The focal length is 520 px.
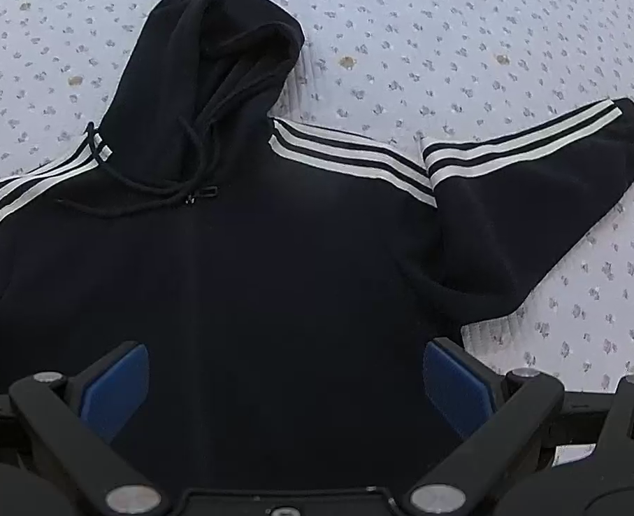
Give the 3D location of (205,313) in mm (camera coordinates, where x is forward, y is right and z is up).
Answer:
(480, -104, -52)

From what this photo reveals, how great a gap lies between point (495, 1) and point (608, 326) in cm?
53.4

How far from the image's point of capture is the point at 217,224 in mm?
517

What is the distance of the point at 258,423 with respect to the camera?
444 mm

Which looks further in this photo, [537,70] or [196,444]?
[537,70]

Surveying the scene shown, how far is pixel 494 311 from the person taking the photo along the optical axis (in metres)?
0.472

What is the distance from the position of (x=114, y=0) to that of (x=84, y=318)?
49.5 cm

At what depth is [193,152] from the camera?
0.533 m

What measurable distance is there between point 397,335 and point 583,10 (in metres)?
0.691

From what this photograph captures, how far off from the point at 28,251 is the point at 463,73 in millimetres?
575

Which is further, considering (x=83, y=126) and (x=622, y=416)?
(x=83, y=126)

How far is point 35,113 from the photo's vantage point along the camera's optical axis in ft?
1.870

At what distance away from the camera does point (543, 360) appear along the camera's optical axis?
48.6cm

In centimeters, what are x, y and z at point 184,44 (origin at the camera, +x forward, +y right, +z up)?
(57.2, -15.7, 25.4)

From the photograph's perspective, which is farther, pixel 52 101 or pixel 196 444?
pixel 52 101

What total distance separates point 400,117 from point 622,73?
16.38 inches

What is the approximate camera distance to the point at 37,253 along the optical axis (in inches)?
18.98

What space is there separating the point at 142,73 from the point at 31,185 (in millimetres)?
192

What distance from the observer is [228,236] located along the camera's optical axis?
51.3 centimetres

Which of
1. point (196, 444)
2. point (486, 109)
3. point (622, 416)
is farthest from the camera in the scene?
point (486, 109)

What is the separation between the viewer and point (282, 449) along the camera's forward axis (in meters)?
0.436

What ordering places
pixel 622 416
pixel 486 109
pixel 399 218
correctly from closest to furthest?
pixel 622 416, pixel 399 218, pixel 486 109

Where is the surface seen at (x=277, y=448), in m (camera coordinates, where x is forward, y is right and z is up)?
(0.436, -0.033, -0.167)
